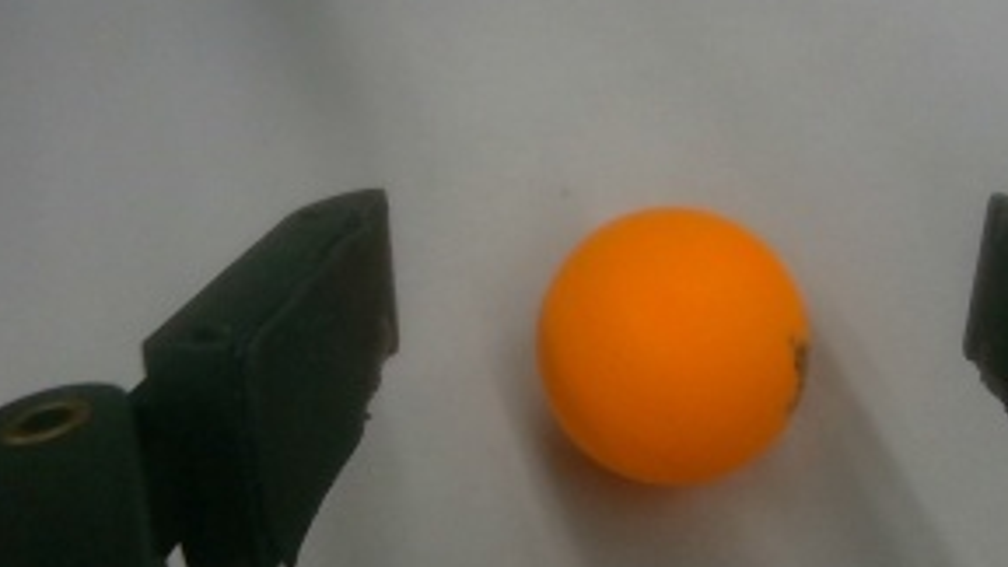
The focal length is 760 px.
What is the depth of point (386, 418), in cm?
13.2
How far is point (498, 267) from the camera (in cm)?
14.7
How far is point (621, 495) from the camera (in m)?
0.12
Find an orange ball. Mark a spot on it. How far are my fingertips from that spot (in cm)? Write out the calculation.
Where the fingertips would meet: pixel (671, 222), depth ≈ 11.2 cm
Orange ball: pixel (670, 313), depth ≈ 9.9 cm
Ahead = object depth - fingertip depth = 9.9 - 11.2 = -1.3 cm
Right of the fingertips ≈ -0.1 cm
Down from the fingertips ≈ 1.1 cm
Straight-line distance = √(ahead² + right² + down²) = √((-1.3)² + (-0.1)² + 1.1²) = 1.7 cm
